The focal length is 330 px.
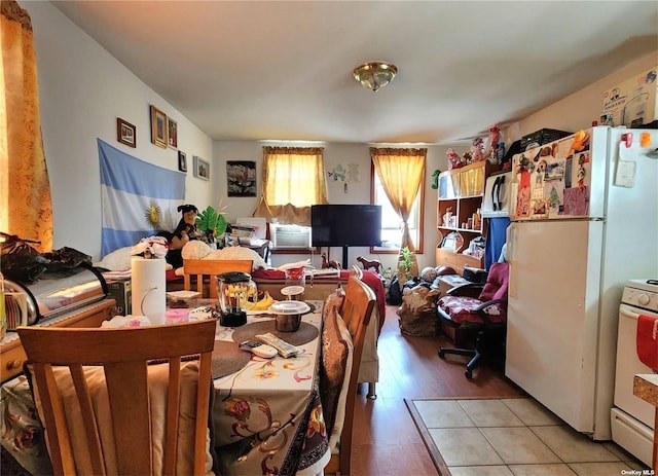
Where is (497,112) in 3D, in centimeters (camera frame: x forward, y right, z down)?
(344, 173, -129)

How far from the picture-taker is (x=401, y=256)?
5004 mm

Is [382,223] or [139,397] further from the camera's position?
[382,223]

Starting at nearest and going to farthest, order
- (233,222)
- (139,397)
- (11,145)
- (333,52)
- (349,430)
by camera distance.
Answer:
(139,397), (349,430), (11,145), (333,52), (233,222)

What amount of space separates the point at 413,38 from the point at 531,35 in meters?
0.69

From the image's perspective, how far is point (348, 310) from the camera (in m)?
1.46

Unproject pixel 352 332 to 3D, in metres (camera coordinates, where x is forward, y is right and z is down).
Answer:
(1.27, 0.09, 0.36)

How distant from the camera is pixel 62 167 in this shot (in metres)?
1.88

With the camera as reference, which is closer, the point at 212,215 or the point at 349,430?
the point at 349,430

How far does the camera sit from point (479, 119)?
3707 mm

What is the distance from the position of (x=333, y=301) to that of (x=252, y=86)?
6.97 ft

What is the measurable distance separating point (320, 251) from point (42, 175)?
3.74m

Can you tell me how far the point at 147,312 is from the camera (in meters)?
1.32

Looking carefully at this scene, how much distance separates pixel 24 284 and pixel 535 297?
2597mm

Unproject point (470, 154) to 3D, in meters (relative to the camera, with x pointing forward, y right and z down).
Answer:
(4.22, 1.78, -1.05)

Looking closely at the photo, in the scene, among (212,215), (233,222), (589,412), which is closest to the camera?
(589,412)

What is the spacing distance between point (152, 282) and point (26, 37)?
132 cm

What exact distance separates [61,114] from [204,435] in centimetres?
198

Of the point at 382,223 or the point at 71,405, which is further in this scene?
the point at 382,223

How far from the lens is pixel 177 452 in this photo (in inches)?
32.3

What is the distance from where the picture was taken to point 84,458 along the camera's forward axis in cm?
78

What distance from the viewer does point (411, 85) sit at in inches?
109

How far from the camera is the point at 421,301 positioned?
3516mm
